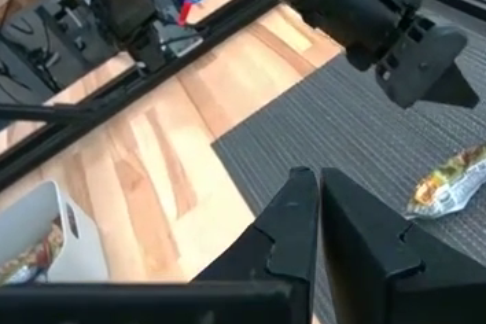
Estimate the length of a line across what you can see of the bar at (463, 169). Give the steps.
Actual size ≈ 3.4 cm
Edge pixels: (454, 156), (477, 189)
Apparent size = sqrt((477 - 454)^2 + (189 - 156)^2) = 40 px
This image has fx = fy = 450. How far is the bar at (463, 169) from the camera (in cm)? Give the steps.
Depth = focal length * actual size / apparent size = 450 * 3.4 / 40 = 38.2 cm
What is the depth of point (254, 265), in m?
0.062
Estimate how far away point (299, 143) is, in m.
0.522
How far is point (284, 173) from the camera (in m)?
0.500
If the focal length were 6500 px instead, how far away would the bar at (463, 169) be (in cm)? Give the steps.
Depth = focal length * actual size / apparent size = 6500 * 3.4 / 40 = 552.5 cm
